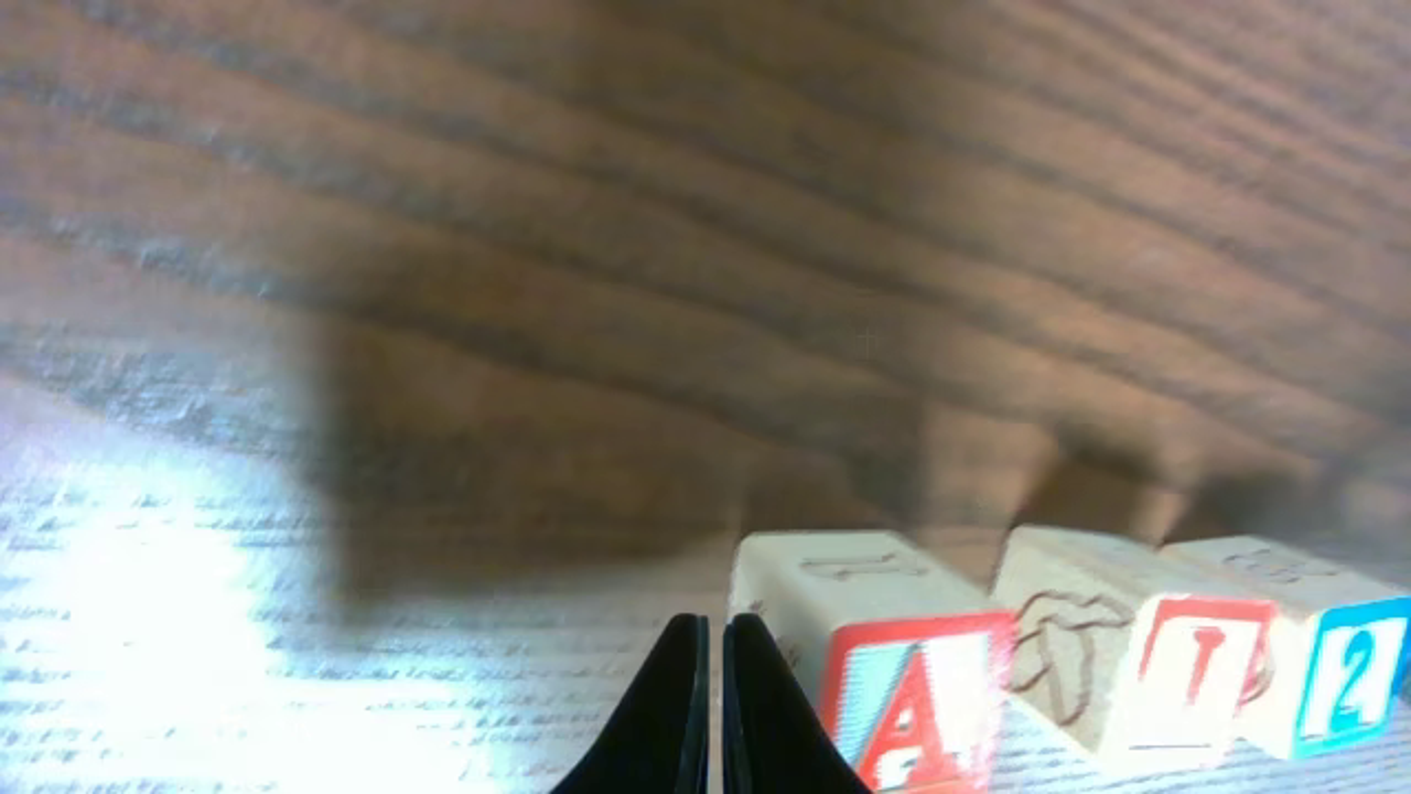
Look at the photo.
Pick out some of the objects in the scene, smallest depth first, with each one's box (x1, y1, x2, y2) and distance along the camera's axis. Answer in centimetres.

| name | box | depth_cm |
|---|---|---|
| wooden alphabet block | [730, 532, 1014, 792] | 9.1 |
| wooden alphabet block | [994, 527, 1274, 774] | 10.9 |
| wooden alphabet block | [1162, 536, 1411, 759] | 12.7 |

